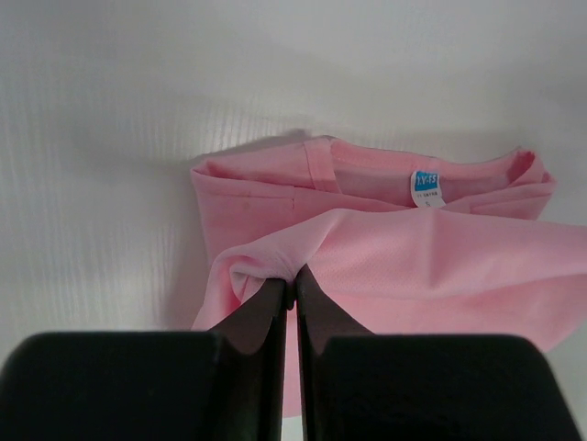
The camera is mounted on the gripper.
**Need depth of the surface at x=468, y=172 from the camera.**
26.2 cm

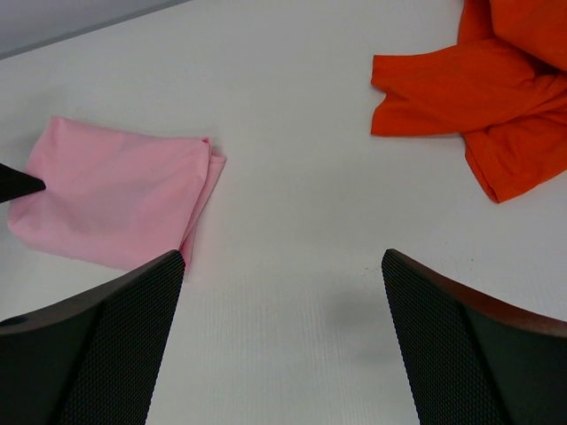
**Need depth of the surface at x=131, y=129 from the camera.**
49.8 cm

